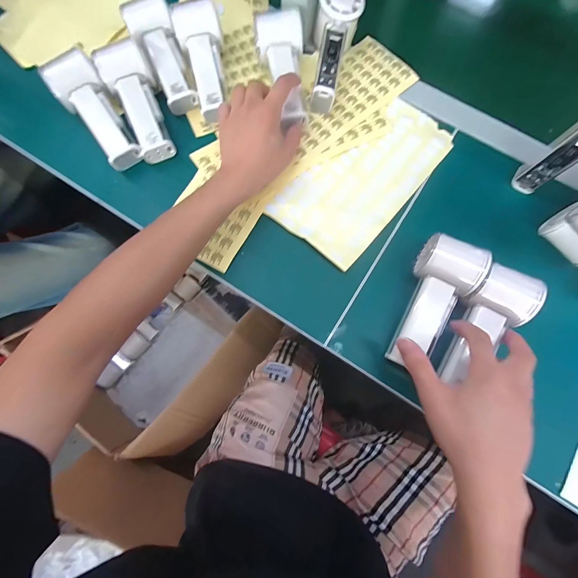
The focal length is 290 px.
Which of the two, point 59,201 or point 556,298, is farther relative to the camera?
point 59,201

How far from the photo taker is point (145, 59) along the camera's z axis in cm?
37.5

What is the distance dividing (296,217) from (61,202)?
70.1 centimetres

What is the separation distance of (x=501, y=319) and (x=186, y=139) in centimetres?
43.8

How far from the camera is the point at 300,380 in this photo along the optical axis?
0.532m

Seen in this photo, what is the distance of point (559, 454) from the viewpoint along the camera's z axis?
0.320 m

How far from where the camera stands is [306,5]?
37.7 centimetres

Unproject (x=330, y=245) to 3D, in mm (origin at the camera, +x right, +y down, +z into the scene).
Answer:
(49, -52, 349)

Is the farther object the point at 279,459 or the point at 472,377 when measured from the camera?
the point at 279,459

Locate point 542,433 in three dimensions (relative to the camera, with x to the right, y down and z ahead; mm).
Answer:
(300, 171, 344)

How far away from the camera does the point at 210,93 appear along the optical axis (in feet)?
1.228

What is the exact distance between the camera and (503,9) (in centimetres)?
68.4

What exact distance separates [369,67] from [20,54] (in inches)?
19.32

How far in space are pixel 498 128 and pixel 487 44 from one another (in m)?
0.553

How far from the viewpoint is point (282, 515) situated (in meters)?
0.362

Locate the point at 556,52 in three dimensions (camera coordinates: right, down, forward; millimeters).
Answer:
(614, -543, 667)

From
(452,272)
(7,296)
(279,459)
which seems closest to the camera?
(452,272)

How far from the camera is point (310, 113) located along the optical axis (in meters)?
0.400

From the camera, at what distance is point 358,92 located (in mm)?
406

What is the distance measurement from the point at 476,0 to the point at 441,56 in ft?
0.435

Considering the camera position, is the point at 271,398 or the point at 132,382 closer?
the point at 271,398

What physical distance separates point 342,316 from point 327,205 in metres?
0.139

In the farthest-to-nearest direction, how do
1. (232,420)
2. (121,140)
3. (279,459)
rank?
1. (232,420)
2. (279,459)
3. (121,140)
